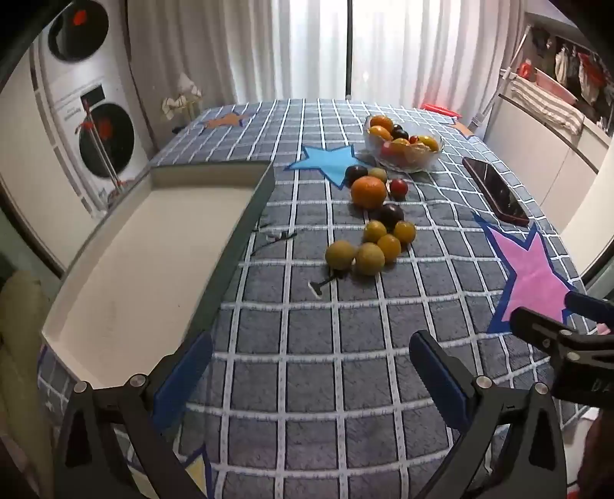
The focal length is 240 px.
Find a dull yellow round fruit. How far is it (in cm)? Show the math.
Position in the image: (369, 257)
Edge pixels: (370, 242), (370, 275)
Size in the image = 275 - 242 = 33 px
Physical size ~ 2.7 cm
Depth = focal length * physical size / size in the image = 240 * 2.7 / 33 = 19.6 cm
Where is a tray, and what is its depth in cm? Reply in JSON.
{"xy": [141, 291], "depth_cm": 19.0}
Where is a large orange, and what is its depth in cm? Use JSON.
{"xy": [369, 193], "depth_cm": 23.4}
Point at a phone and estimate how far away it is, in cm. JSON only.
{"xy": [499, 196], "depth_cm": 27.3}
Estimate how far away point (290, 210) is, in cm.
25.5
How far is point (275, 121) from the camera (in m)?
0.438
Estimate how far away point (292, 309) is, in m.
0.184
